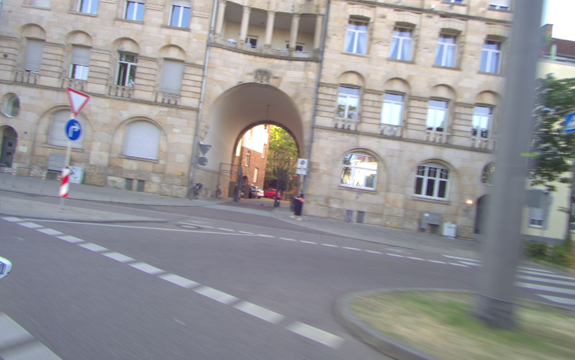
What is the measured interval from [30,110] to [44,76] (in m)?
2.23

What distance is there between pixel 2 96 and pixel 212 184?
45.7 feet

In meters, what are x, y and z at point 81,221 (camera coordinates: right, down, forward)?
(-4.87, 0.76, 6.96)

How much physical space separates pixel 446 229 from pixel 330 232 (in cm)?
1010

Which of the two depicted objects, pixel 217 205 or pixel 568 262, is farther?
pixel 217 205

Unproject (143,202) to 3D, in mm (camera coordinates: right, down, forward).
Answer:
(-6782, 650, 13739)

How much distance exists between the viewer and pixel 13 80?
60.7 feet

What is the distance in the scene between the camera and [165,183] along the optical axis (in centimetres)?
1844

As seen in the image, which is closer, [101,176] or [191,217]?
[191,217]

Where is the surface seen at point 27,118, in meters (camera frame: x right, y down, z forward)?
(-16.29, -4.15, 18.41)

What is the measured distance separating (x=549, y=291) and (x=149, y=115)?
66.1 ft

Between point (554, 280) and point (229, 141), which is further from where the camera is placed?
point (229, 141)

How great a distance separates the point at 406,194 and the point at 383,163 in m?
2.39

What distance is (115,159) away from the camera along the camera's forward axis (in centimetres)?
1869

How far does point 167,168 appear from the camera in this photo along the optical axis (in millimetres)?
18527

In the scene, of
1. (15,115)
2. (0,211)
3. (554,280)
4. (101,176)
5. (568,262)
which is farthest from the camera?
(15,115)

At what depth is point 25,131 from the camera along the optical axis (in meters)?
18.4

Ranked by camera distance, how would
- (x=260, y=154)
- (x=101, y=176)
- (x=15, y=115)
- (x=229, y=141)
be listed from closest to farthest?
(x=101, y=176), (x=15, y=115), (x=229, y=141), (x=260, y=154)

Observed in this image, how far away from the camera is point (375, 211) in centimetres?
1876

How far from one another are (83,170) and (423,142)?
2141 centimetres

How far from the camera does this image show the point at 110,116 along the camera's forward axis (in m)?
18.5

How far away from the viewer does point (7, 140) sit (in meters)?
18.9

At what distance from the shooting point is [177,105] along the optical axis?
1854cm
